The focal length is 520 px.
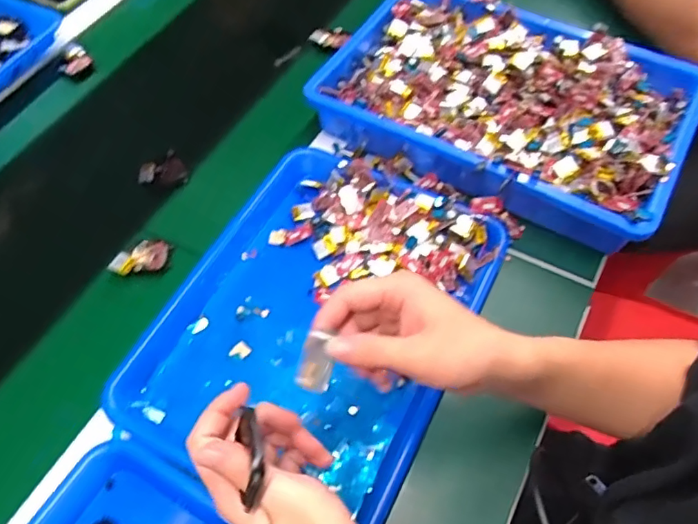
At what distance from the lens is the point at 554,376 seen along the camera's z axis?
1.117 feet

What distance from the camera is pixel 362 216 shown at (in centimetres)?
52.1

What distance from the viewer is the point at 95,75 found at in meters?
0.69

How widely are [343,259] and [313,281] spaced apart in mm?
35

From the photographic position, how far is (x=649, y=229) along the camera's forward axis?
450mm

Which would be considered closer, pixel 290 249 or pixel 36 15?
pixel 290 249

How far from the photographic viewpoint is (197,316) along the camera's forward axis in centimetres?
47.7

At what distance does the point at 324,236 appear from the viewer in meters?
0.51

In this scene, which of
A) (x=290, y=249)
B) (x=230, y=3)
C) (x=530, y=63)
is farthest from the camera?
(x=230, y=3)

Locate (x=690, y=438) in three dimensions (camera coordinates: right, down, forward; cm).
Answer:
(21.8, 11.2, 32.0)

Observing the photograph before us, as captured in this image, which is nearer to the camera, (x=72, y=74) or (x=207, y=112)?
(x=72, y=74)

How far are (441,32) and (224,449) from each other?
0.52 m

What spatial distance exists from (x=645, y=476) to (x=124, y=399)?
0.40 meters

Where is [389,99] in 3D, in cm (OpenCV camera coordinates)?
(4.3, -17.3, 56.0)

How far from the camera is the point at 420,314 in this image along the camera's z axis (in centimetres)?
32.6

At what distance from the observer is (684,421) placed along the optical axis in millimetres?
324

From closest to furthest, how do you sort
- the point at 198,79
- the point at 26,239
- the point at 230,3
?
the point at 26,239 → the point at 230,3 → the point at 198,79

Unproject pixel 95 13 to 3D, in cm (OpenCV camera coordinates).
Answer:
(-36.9, -36.0, 77.7)

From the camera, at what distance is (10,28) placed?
2.296 feet

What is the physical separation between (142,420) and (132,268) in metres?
0.16

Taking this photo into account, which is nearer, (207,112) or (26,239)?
(26,239)

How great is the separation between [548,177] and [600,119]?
83 mm

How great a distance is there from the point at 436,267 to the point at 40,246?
3.226ft
